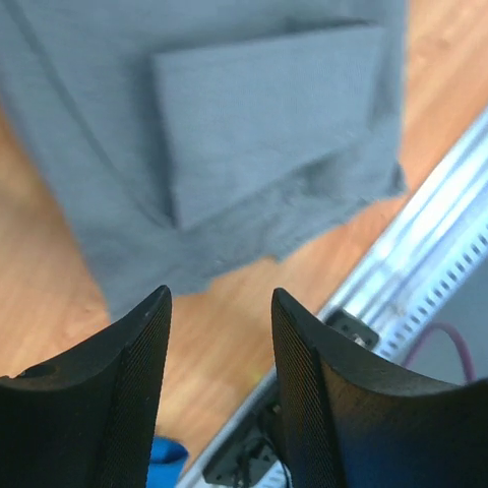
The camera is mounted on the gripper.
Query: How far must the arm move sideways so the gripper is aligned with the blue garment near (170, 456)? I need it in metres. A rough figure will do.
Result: left 0.04 m
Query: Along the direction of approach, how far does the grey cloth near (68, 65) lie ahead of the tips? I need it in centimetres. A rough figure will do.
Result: about 9 cm
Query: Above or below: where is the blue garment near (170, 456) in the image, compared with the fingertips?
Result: below
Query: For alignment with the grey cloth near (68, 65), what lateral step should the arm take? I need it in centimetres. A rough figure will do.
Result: left 7 cm
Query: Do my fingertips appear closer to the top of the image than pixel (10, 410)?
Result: yes
